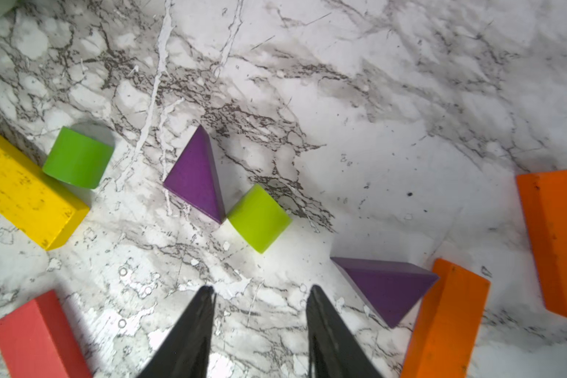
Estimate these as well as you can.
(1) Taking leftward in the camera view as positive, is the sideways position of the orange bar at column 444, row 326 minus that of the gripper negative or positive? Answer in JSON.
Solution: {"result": "negative"}
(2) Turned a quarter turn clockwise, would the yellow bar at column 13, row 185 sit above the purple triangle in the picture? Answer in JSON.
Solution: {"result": "yes"}
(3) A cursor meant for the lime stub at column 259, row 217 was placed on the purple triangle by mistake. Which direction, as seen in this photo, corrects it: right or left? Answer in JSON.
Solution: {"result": "left"}
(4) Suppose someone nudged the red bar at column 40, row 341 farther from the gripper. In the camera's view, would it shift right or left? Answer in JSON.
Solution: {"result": "left"}
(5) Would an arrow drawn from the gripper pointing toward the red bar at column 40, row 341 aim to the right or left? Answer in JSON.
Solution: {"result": "left"}
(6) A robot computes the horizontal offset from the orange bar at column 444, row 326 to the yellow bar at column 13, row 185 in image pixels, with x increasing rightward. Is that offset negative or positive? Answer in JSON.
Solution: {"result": "negative"}
